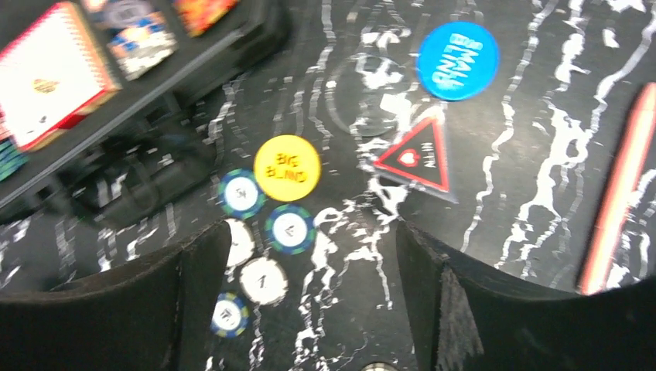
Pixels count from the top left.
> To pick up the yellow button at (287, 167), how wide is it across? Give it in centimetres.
5.2cm
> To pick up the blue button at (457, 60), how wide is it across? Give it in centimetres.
5.2cm
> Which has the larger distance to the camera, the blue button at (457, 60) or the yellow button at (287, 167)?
the yellow button
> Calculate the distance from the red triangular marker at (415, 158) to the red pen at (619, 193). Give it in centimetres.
12.5cm
